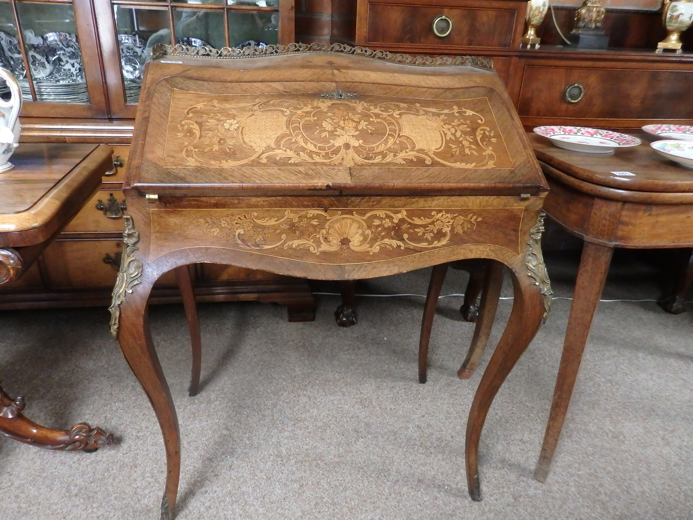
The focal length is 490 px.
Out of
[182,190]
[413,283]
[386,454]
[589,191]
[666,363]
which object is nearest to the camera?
[182,190]

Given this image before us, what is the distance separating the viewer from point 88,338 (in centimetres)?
178

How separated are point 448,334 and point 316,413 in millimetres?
677

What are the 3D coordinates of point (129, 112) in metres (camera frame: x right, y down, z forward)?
(-0.72, -0.49, 1.62)

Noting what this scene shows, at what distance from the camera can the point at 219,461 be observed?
1321mm

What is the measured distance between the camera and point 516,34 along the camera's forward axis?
1573 millimetres

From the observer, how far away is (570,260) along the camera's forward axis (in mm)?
2541

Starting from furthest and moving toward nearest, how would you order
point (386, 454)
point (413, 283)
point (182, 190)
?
point (413, 283) → point (386, 454) → point (182, 190)

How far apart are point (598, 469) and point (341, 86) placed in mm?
1219

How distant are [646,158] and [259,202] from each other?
3.05ft

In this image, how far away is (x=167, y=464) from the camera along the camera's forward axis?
1.11 meters

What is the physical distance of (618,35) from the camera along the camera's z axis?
2.04 m

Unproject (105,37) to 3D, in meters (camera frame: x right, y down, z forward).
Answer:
(-0.75, -0.69, 1.52)

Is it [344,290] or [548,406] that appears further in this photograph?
[344,290]

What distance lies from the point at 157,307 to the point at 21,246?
3.54 feet

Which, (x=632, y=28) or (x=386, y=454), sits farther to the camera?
(x=632, y=28)

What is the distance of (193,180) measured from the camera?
2.85ft

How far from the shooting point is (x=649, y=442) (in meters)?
1.45

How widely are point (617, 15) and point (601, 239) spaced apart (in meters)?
1.48

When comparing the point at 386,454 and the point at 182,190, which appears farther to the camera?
the point at 386,454

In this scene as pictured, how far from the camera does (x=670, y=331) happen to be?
2.01 meters

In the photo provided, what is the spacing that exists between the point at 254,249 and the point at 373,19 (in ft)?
3.15

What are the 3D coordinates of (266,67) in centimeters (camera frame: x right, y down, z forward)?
(-18, -44, 112)
